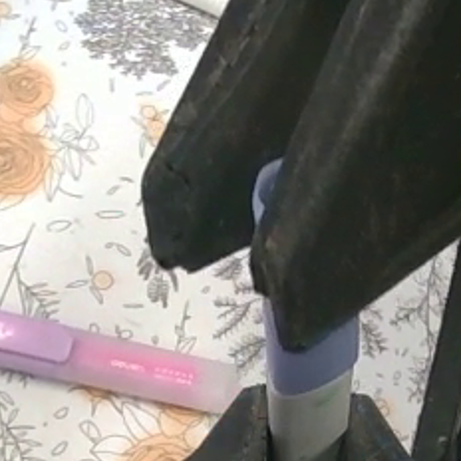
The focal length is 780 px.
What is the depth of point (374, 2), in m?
0.074
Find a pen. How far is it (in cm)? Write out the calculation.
Position in the image: (4, 340)
Endpoints: (94, 387), (105, 336)
Size in pixels = √((105 − 94)² + (387 − 336)²) = 52 px
Actual size ≈ 2.2 cm
Depth = focal length × actual size / size in pixels = 780 × 2.2 / 52 = 33.0 cm
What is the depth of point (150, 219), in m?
0.084
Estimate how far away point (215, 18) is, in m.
0.438
